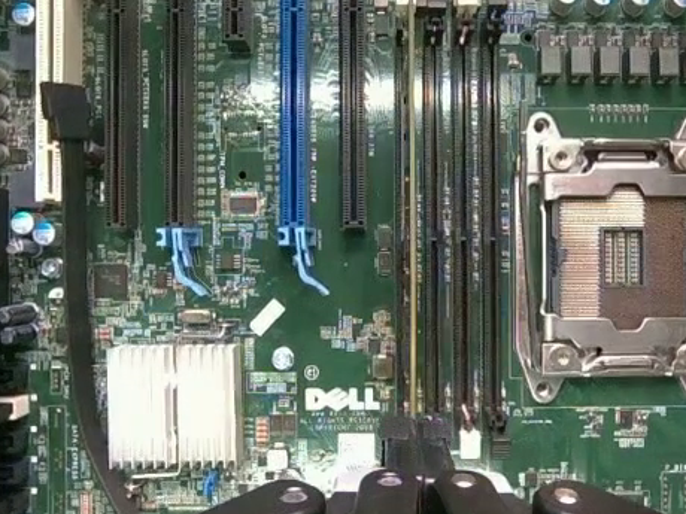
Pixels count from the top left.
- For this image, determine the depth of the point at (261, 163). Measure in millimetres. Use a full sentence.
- The point at (261, 163) appears at a camera distance of 211 millimetres.
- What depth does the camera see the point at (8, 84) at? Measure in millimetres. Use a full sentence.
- Along the camera's viewing axis, the point at (8, 84) is 216 millimetres out.
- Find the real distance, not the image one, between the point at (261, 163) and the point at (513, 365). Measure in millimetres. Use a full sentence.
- The direct distance between the point at (261, 163) and the point at (513, 365) works out to 115 millimetres.
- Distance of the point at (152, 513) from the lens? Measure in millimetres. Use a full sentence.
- From the viewpoint of this photo, the point at (152, 513) is 211 millimetres away.
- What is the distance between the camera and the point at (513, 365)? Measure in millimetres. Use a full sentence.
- The point at (513, 365) has a depth from the camera of 205 millimetres.
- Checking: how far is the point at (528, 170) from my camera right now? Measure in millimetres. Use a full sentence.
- In this image, the depth of the point at (528, 170) is roughly 203 millimetres.
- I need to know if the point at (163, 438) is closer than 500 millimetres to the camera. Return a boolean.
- true
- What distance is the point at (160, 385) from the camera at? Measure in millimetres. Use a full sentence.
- Judging by eye, the point at (160, 385) is 204 millimetres from the camera.
